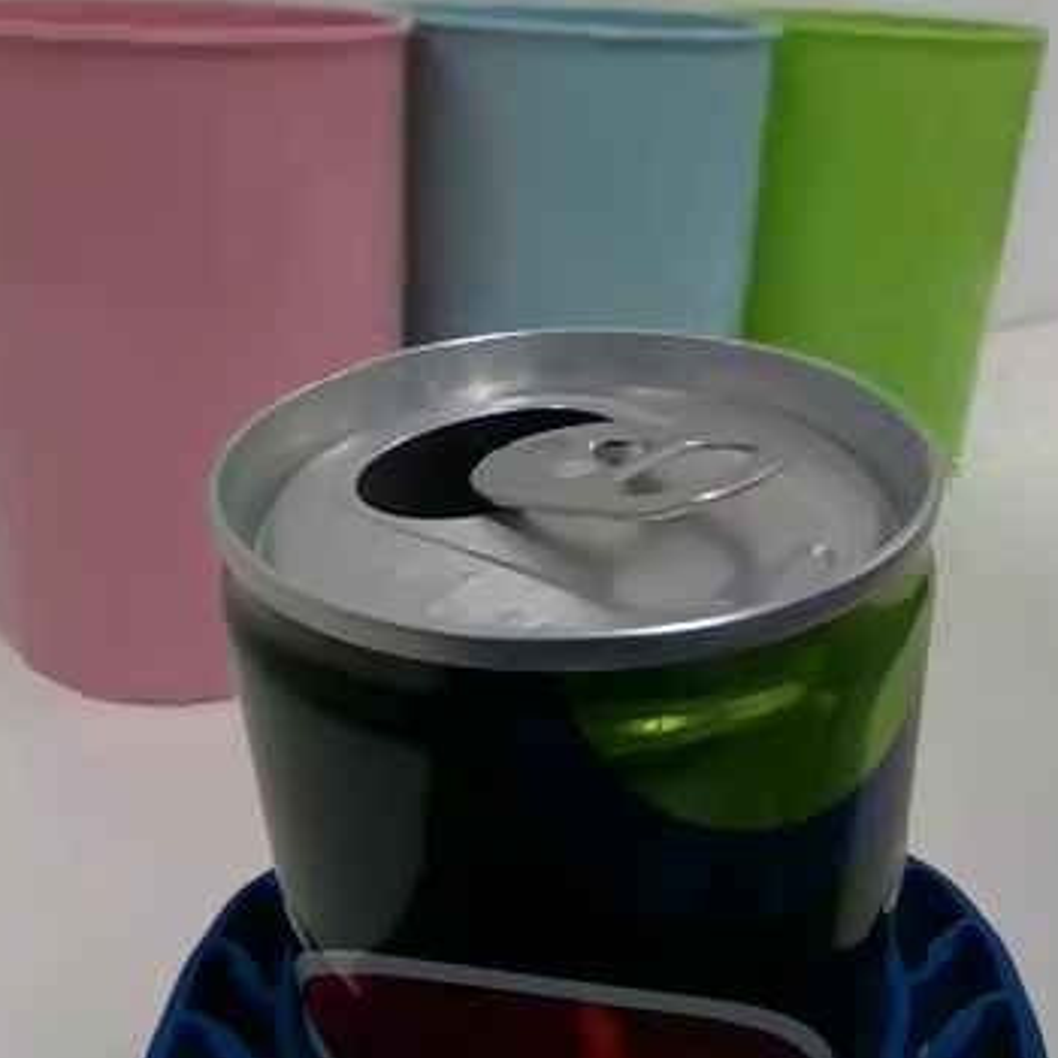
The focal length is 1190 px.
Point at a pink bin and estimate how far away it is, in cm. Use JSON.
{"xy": [122, 246], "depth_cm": 34.2}
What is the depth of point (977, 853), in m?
0.37
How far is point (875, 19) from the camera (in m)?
0.64
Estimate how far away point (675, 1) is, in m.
0.61
